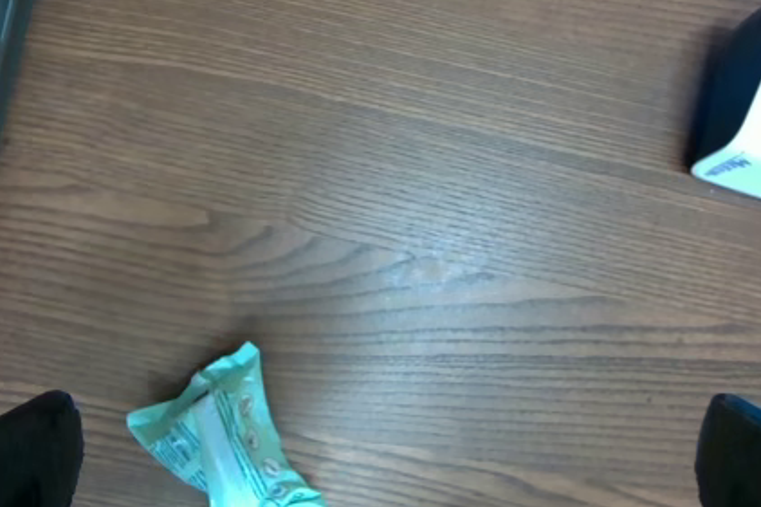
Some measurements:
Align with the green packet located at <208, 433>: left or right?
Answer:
Left.
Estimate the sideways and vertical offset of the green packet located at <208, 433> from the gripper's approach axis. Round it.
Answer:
Left 9 centimeters and down 17 centimeters.
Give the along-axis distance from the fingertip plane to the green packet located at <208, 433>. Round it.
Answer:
16 centimeters.
